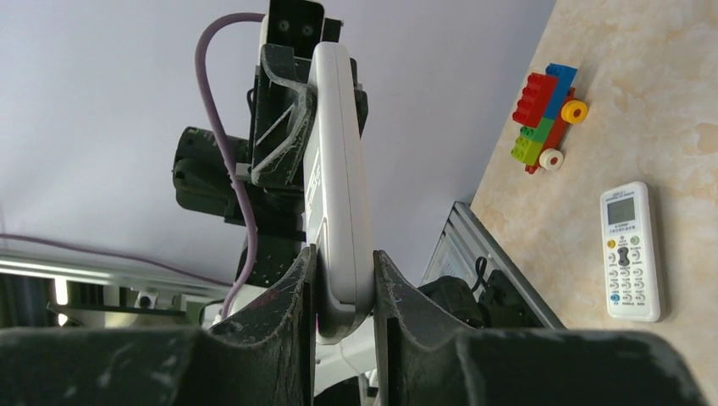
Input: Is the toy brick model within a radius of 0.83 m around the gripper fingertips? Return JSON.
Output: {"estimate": true}
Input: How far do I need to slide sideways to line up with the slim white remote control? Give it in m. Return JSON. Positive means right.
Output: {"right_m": 0.264}
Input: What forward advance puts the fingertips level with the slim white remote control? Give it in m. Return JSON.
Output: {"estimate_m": 0.129}
